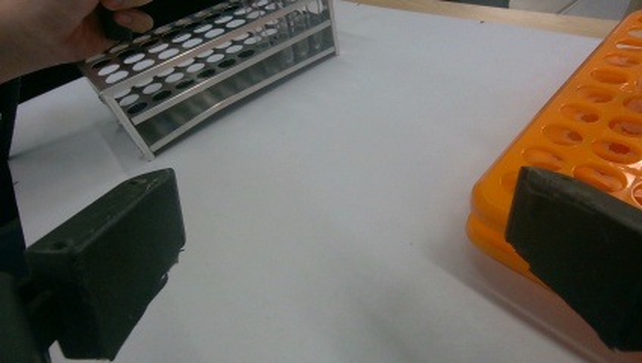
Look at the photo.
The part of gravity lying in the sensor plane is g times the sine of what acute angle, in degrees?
46°
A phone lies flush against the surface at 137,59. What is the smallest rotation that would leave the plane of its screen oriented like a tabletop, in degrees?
1°
